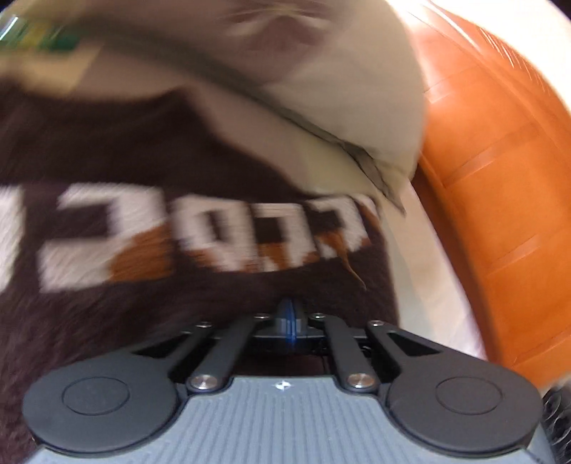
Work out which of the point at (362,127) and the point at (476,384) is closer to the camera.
the point at (476,384)
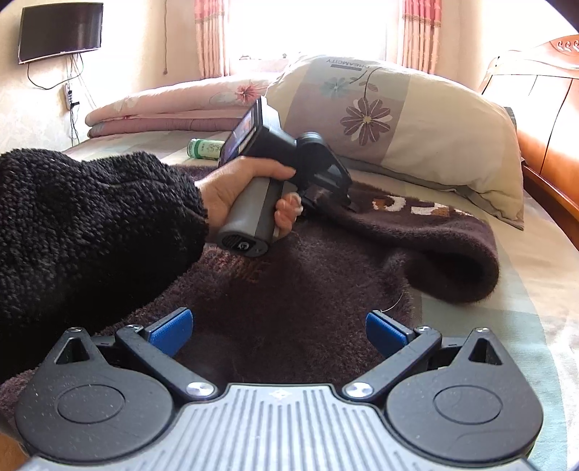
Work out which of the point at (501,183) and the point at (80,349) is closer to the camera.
the point at (80,349)
